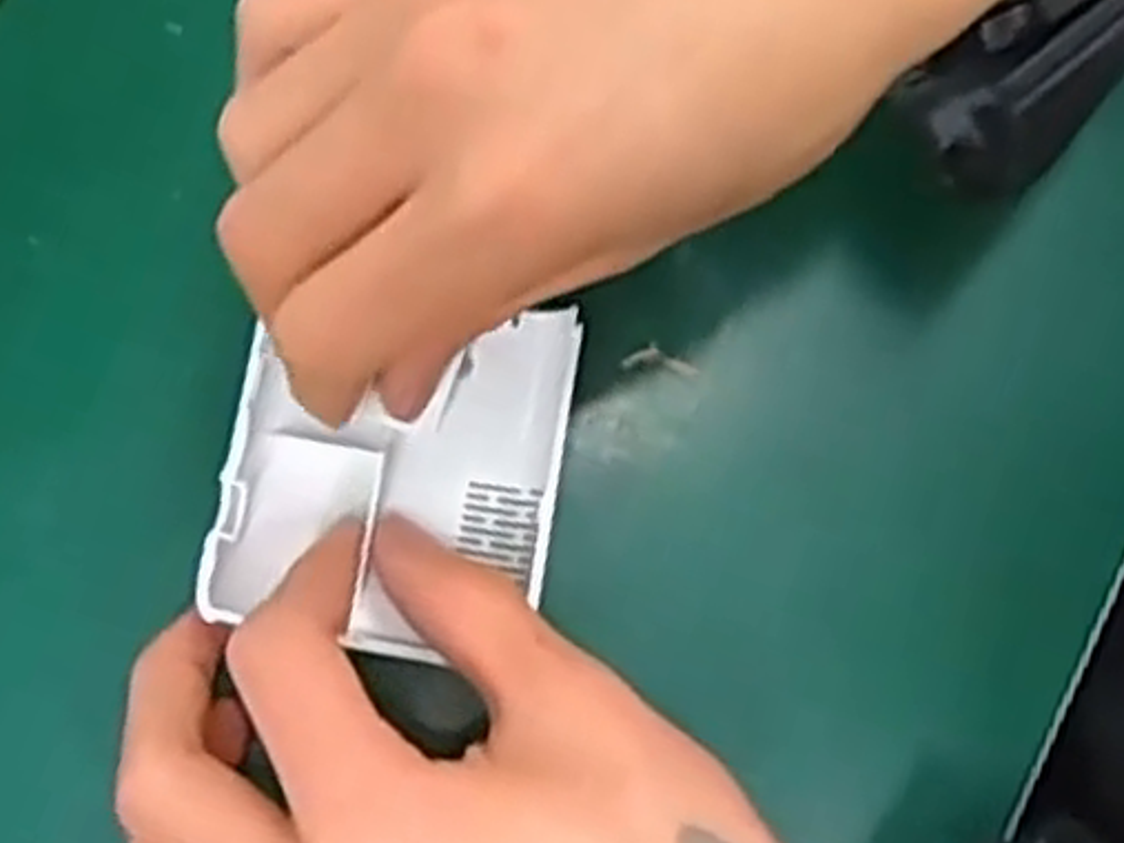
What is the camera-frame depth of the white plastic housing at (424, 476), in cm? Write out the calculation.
Edges: (218, 489), (557, 489)
Actual size parallel to the image plane ~ 7.3 cm
Size in the image = 557 - 218 = 339 px
Focal length ~ 1470 px
Distance = focal length * actual size / size in the image = 1470 * 7.3 / 339 = 31.7 cm
